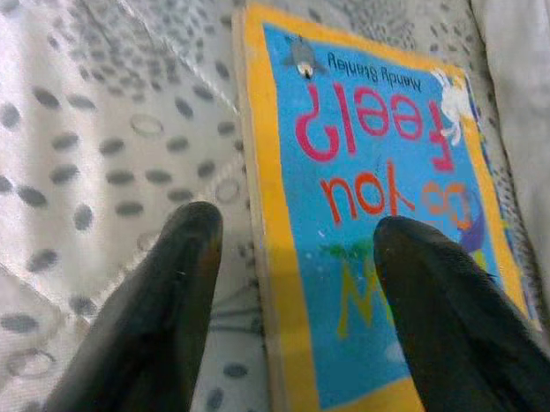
Is the point at (376, 78) nearer the camera than the point at (257, 306), or is it the reverse?
the point at (257, 306)

Is the point at (201, 59) nearer the camera than the point at (486, 280), or is it the reverse?
the point at (486, 280)

Is the point at (342, 50) nearer the camera than the point at (268, 345), or is it the reverse?
the point at (268, 345)

